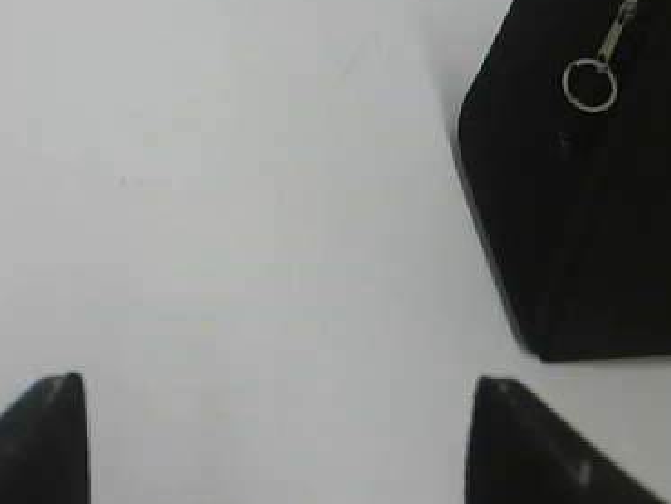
1. How far is pixel <668, 448> to the bag at <659, 196>?
Options: 11 centimeters | 7 centimeters
11 centimeters
2. At what distance from the camera does the bag at <659, 196> appear?
Options: 35 centimeters | 73 centimeters | 152 centimeters
35 centimeters
3. what is distance of pixel <238, 363> to the camera
Options: 39 centimeters | 18 centimeters
39 centimeters
4. Pixel <525, 381> and pixel <131, 89>: which of them is farther from the lens?
Options: pixel <131, 89> | pixel <525, 381>
pixel <131, 89>
5. Between pixel <278, 153> and pixel <525, 381>, what's the distance?
Options: 10 centimeters | 17 centimeters | 5 centimeters | 31 centimeters
17 centimeters
6. how far is pixel <131, 89> from pixel <238, 363> in real life
Options: 9 centimeters | 19 centimeters
19 centimeters
7. Tell me the distance from the camera to pixel <668, 448>.
Options: 39 centimeters | 75 centimeters
39 centimeters
8. Depth-wise, which is further back, pixel <278, 153> or pixel <530, 497>?
Options: pixel <278, 153> | pixel <530, 497>
pixel <278, 153>
